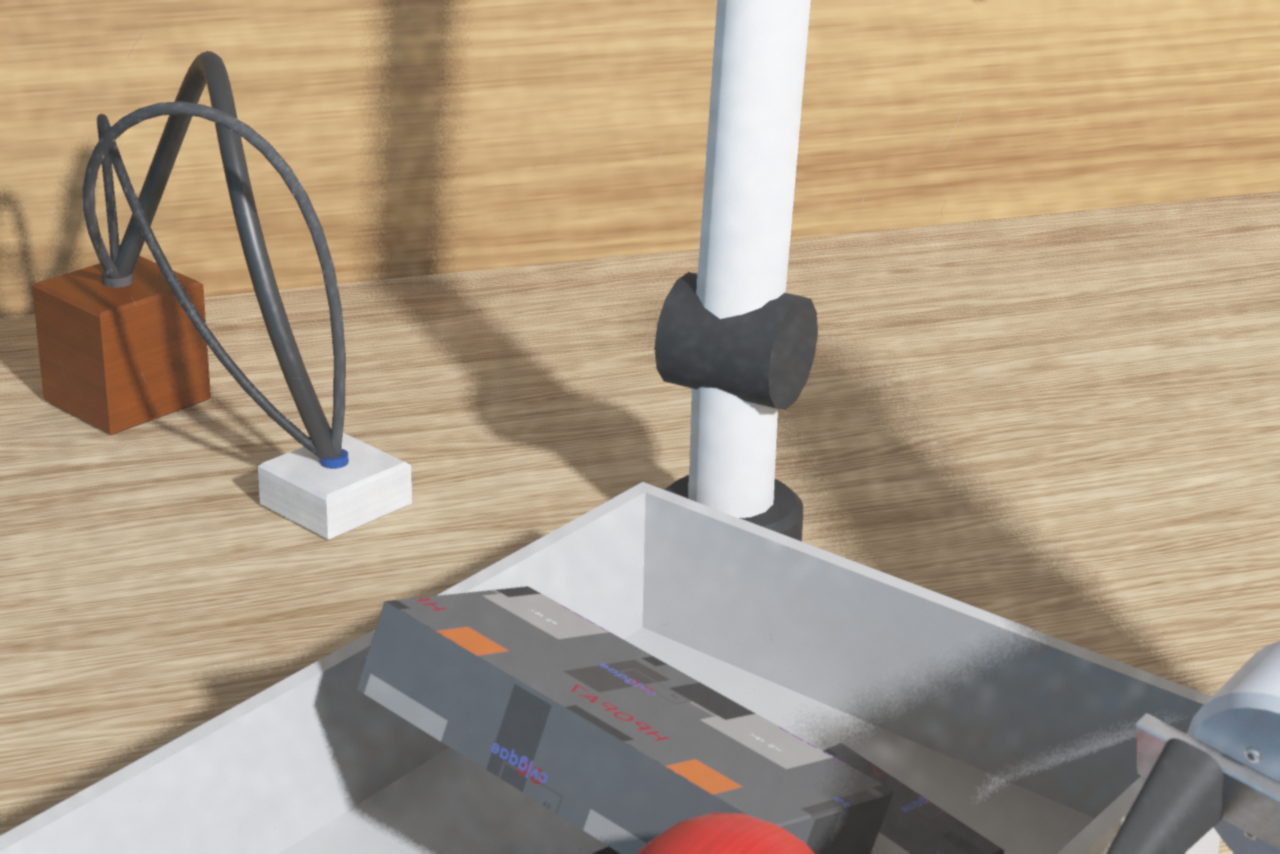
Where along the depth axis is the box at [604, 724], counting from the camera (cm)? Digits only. 82.2
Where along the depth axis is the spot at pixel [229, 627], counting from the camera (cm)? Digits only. 109.3
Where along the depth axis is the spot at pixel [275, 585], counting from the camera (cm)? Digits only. 113.0
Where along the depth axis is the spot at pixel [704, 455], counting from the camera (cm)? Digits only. 112.0
